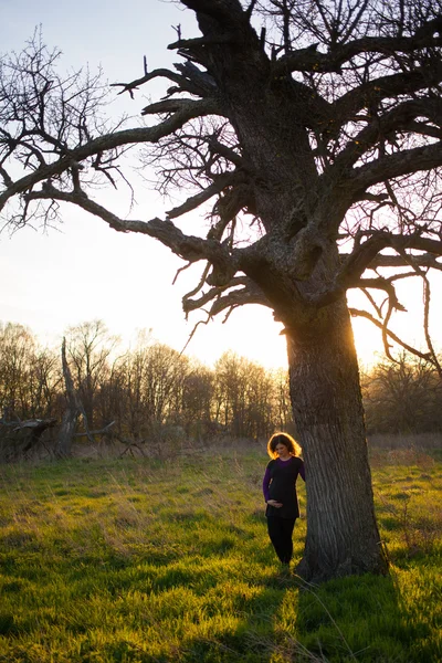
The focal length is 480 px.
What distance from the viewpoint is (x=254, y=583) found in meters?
5.18

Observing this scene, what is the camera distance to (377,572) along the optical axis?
5.01 metres

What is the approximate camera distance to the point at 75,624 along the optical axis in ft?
14.2

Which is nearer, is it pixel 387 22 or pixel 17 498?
pixel 387 22

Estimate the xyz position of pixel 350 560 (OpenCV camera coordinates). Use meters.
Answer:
(1.36, 2.41, 5.00)

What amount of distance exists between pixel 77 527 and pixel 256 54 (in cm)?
756

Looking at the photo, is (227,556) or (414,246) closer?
(414,246)

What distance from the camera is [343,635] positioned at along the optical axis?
3615 mm

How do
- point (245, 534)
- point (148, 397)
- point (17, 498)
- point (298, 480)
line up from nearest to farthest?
point (245, 534) → point (17, 498) → point (298, 480) → point (148, 397)

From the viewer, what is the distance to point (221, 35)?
17.1 ft

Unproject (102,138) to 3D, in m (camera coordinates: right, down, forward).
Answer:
(-1.56, -2.53, 6.24)

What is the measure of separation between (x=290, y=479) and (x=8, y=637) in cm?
355

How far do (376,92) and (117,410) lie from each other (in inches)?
1533

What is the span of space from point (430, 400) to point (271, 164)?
29.6m

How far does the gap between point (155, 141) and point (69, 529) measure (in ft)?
20.7

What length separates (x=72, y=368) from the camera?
4291 centimetres

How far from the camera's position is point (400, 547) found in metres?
6.11

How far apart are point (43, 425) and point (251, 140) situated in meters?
17.2

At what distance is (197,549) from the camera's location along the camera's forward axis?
6.66 meters

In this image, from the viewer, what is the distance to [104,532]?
7113 mm

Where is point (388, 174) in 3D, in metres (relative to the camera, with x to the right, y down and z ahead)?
(1.60, -1.50, 4.54)

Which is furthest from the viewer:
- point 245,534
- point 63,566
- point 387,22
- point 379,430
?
point 379,430

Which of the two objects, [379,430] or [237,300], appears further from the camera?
[379,430]
